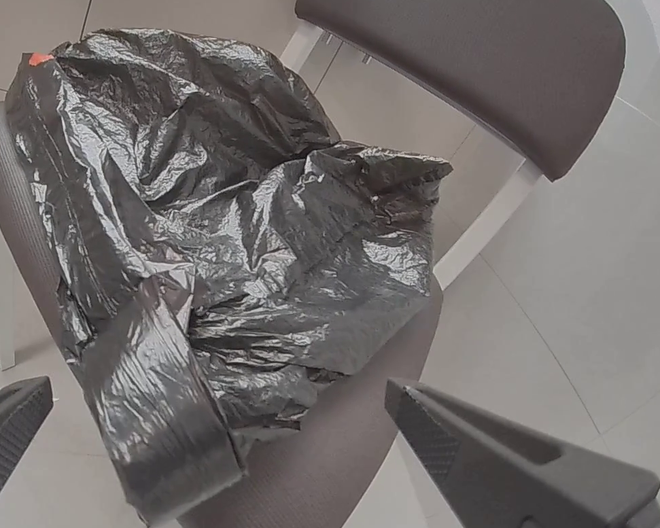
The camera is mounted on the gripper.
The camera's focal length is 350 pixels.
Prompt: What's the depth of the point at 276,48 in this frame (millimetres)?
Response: approximately 469 millimetres

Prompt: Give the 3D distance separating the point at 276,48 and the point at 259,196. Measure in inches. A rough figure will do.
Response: approximately 15 inches

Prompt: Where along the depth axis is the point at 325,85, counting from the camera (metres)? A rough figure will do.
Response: approximately 0.54 metres

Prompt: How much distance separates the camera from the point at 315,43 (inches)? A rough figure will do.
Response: approximately 17 inches

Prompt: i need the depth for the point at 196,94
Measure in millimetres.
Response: approximately 226 millimetres

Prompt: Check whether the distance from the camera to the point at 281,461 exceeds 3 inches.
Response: yep

